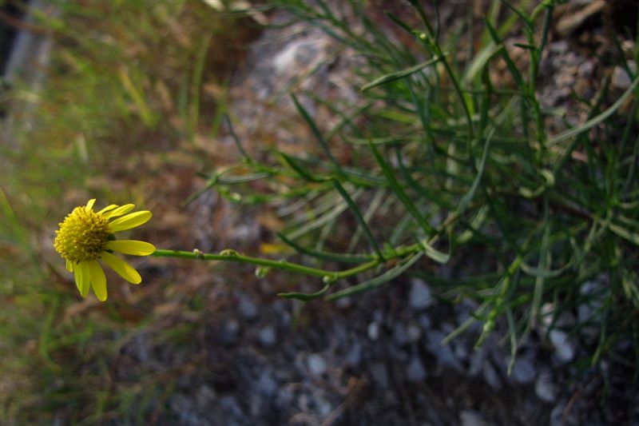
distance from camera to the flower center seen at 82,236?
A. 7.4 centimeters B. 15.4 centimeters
B
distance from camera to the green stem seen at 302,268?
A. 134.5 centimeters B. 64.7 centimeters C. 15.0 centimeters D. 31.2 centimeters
C
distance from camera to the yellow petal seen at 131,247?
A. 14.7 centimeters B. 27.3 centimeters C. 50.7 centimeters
A
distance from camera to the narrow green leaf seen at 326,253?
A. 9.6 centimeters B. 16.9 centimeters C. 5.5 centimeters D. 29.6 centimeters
B
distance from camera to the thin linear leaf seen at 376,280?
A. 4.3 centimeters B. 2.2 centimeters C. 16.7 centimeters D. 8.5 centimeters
C
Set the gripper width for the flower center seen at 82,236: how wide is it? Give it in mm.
10 millimeters
